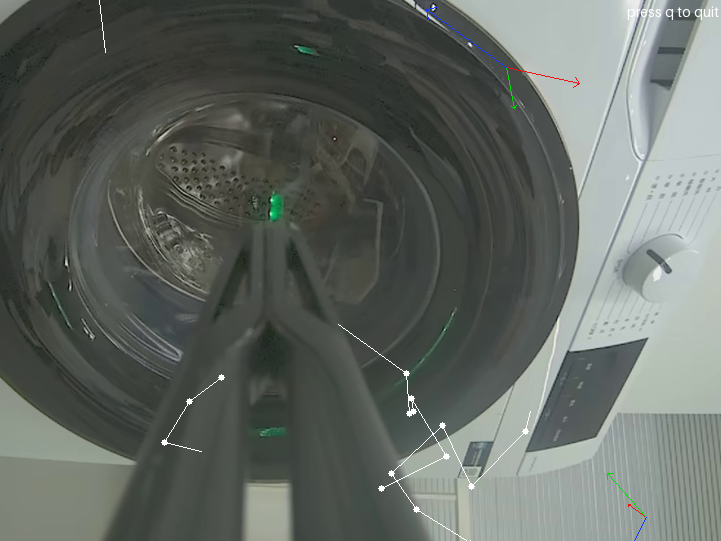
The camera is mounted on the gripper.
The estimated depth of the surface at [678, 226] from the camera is 49.6 centimetres.
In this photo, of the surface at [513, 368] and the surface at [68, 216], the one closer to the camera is the surface at [68, 216].
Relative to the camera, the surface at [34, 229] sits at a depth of 39.7 centimetres.
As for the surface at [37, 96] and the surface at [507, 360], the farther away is the surface at [507, 360].
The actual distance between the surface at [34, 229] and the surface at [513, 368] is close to 41.7 centimetres.
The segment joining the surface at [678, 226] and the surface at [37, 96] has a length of 51.9 centimetres.
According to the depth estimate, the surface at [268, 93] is 36.7 centimetres from the camera.
